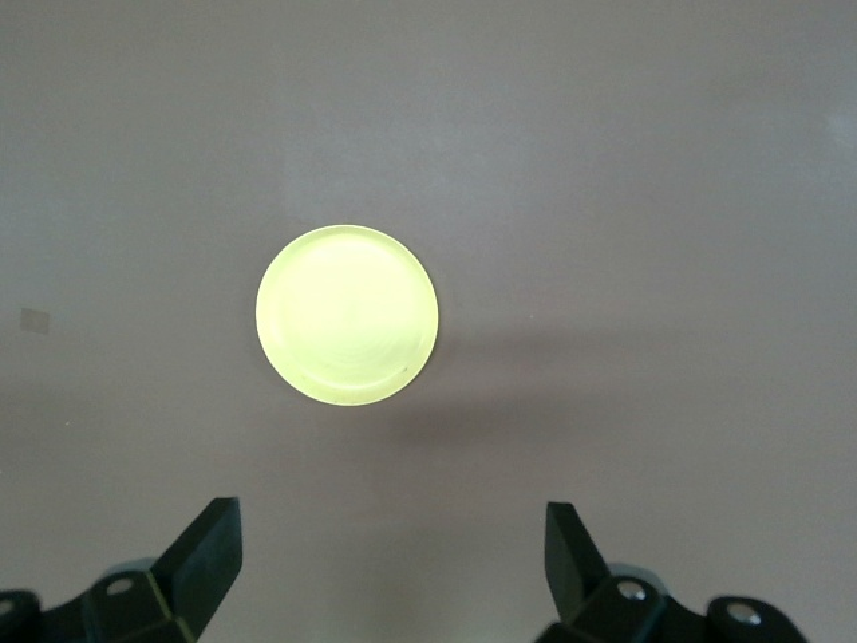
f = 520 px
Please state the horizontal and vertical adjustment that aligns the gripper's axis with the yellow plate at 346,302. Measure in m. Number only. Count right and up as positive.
[-0.074, 0.038]
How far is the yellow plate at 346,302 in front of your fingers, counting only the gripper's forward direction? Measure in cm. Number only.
38.1
